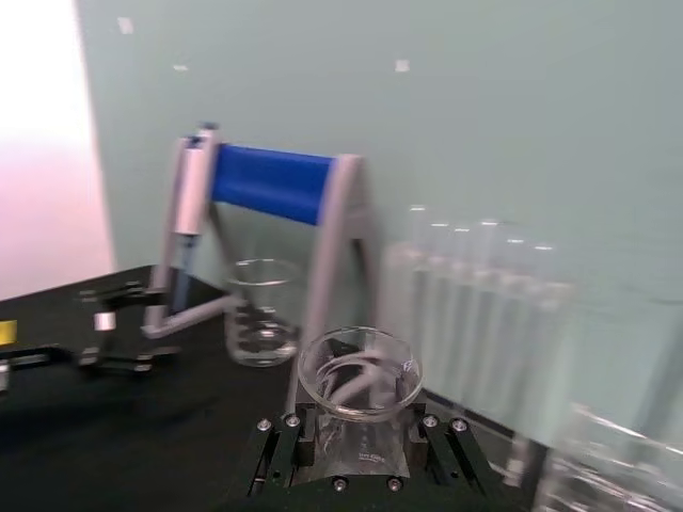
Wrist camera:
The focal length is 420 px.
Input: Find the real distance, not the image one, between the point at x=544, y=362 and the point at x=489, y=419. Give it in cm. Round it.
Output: approximately 9 cm
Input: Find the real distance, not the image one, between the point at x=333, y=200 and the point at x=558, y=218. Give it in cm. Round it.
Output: approximately 20 cm
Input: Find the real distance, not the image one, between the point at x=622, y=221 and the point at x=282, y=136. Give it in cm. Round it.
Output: approximately 40 cm
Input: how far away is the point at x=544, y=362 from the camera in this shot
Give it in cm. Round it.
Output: approximately 40 cm
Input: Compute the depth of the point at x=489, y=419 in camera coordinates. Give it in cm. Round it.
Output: approximately 45 cm
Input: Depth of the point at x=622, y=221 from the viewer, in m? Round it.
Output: approximately 0.33 m
